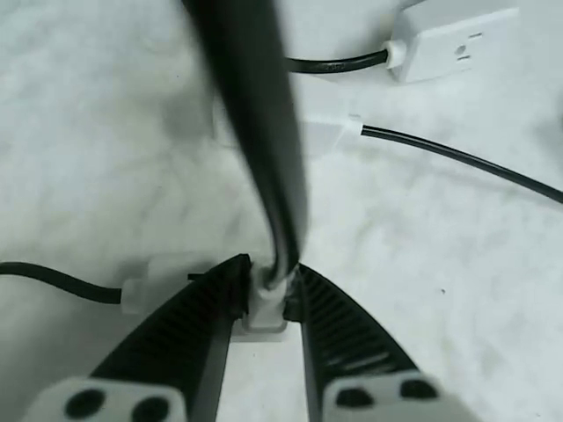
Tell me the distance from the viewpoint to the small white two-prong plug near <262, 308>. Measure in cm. It's 12.3 centimetres away.
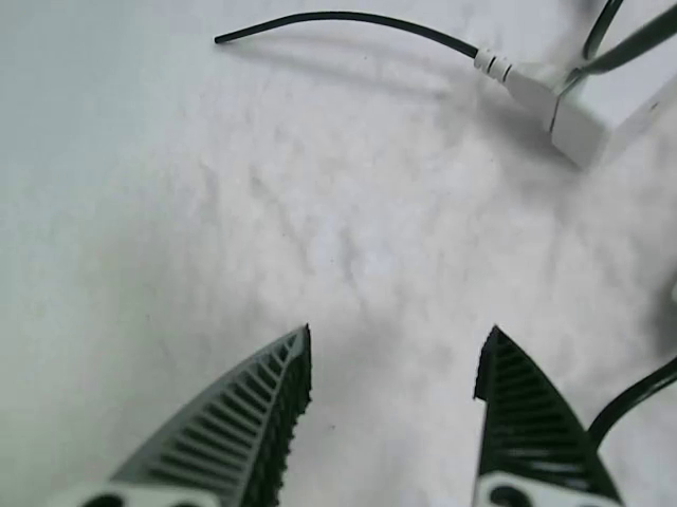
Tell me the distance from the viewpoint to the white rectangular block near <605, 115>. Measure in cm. It's 13.2 centimetres away.
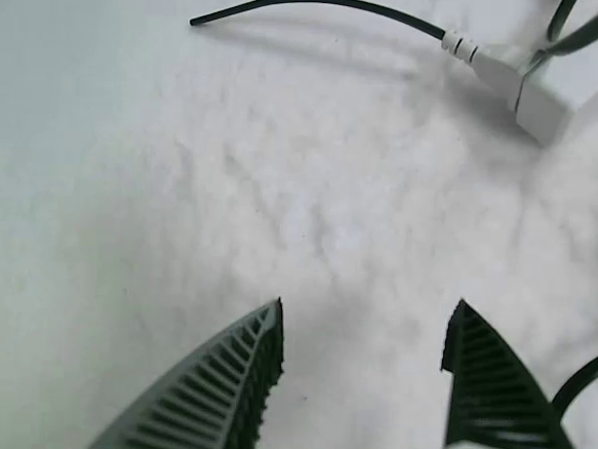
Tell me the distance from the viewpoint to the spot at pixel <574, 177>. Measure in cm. It's 15.1 centimetres away.
